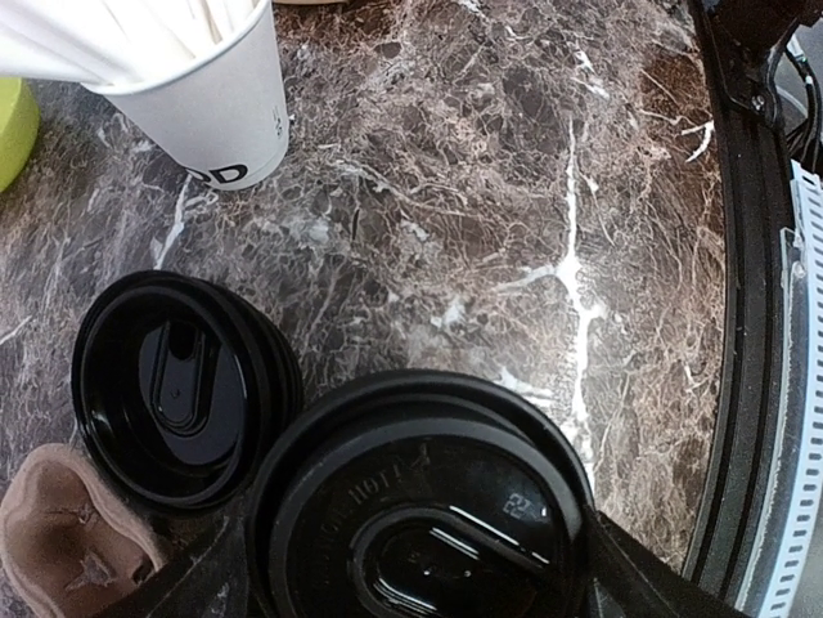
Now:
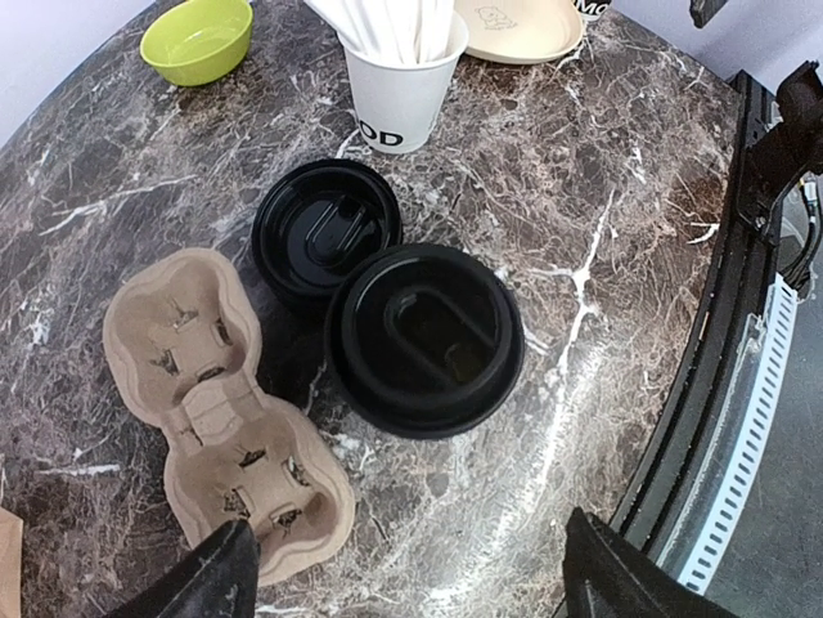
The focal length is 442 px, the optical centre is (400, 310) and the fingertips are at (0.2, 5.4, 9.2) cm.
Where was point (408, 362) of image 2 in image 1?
out of view
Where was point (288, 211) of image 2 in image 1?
[111, 382]
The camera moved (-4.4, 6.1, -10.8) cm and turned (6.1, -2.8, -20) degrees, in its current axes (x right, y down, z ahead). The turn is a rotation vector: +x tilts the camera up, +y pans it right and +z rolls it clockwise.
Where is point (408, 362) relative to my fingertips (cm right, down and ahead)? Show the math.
In image 1: out of view, so can't triangulate
Estimated depth ~ 18.4 cm
Right of the camera = (x - centre x) * depth / focal length = (408 - 400) * 18.4 / 442 = 0.3 cm
Down from the camera = (y - centre y) * depth / focal length = (362 - 310) * 18.4 / 442 = 2.2 cm
Offset = (right, down, depth) - fingertips = (0.3, 2.2, 18.4) - (0.2, 5.4, 9.2) = (0.1, -3.2, 9.2) cm
Would the fingertips close on that exact spot? no
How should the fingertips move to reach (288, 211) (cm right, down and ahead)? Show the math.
In image 1: (111, 382)
Lens distortion: too large to triangulate
Estimated depth ~ 26.3 cm
Right of the camera ~ -6.9 cm
Down from the camera ~ -6.1 cm
Offset = (right, down, depth) - fingertips = (-6.9, -6.1, 26.3) - (0.2, 5.4, 9.2) = (-7.1, -11.5, 17.1) cm
Would the fingertips close on that exact spot? no
